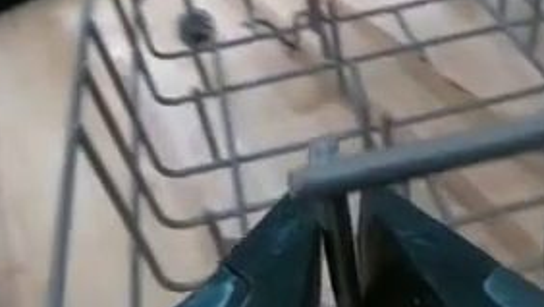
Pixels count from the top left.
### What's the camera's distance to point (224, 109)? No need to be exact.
40 centimeters.

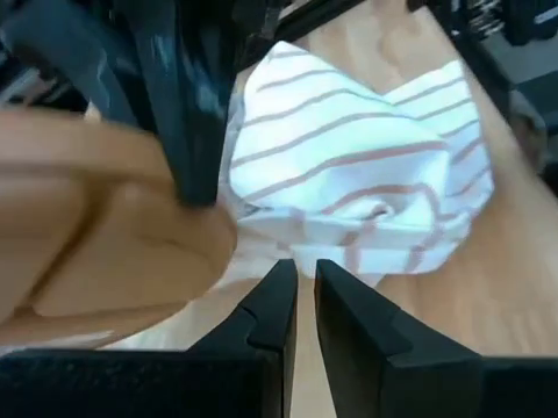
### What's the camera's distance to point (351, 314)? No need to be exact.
7 centimeters.

